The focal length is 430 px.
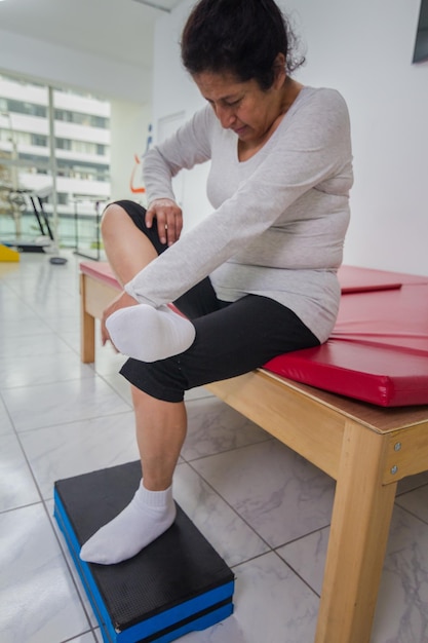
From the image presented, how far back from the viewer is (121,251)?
0.99 meters

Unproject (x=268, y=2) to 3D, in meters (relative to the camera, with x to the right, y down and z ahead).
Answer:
(0.10, -0.57, 0.77)

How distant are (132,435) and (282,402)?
0.79m

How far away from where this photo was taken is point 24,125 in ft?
21.1

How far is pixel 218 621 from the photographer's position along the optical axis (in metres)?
0.80

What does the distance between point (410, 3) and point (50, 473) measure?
9.34 ft

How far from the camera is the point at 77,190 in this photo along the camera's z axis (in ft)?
23.2

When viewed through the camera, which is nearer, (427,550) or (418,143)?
(427,550)

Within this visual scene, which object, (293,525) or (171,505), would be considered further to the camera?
(293,525)

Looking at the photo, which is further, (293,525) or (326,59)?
(326,59)

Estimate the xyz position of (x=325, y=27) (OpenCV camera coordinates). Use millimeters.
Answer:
(737, -1937, 2840)

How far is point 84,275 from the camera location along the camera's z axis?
2.00 metres

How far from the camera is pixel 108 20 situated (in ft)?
16.4

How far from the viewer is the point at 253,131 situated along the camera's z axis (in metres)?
0.91

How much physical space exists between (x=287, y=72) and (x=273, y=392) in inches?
25.6

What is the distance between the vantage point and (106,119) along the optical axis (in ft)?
24.6

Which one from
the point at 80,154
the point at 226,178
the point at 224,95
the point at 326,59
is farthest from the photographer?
the point at 80,154

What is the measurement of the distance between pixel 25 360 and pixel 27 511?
1.13 meters

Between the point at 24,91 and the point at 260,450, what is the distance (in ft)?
22.2

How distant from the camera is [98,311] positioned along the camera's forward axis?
5.96 ft

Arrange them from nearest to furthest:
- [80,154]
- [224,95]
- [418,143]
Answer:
[224,95], [418,143], [80,154]

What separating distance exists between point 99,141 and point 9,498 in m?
7.45

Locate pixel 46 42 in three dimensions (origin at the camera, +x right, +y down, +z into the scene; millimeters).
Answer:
(-2200, -3664, 5668)
